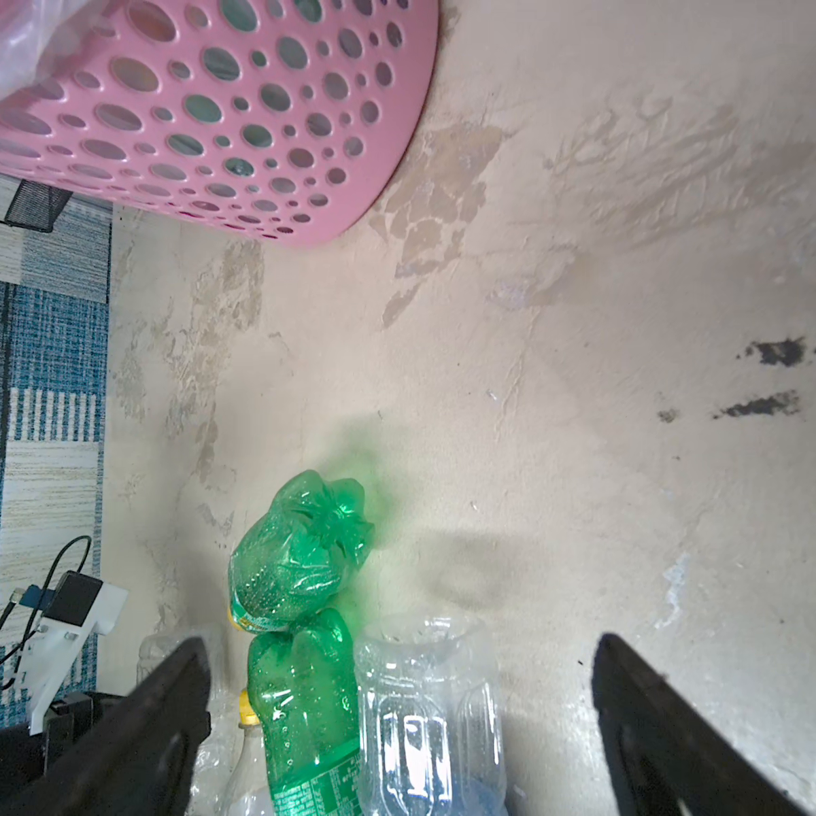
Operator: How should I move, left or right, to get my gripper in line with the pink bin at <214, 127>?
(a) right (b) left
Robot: b
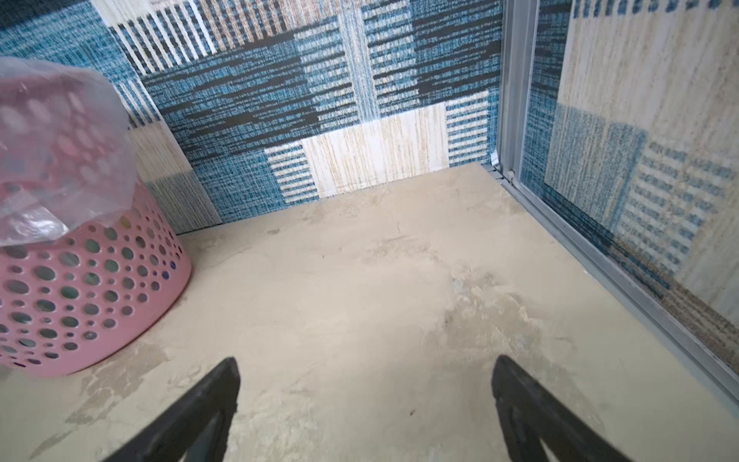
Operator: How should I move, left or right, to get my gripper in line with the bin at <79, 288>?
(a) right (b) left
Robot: b
